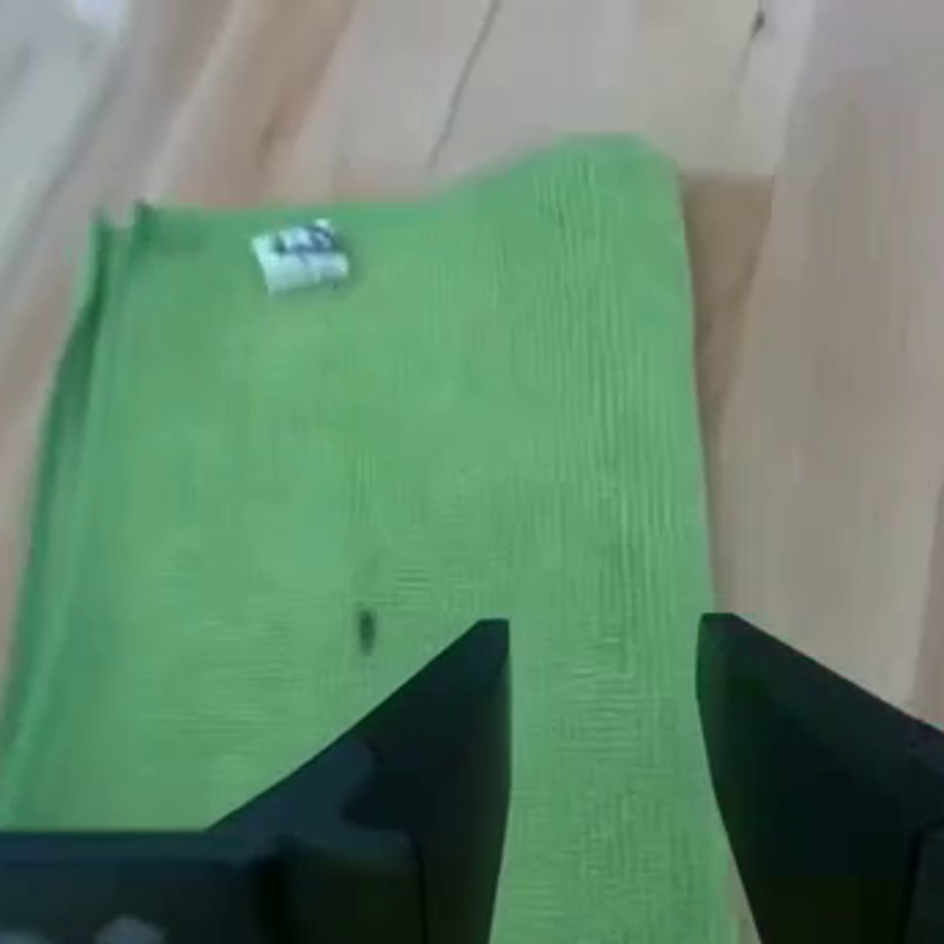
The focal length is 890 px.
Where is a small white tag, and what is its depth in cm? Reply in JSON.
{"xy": [296, 261], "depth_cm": 21.4}
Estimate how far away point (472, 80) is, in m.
0.239
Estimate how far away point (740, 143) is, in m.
0.211
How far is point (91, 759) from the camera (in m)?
0.180
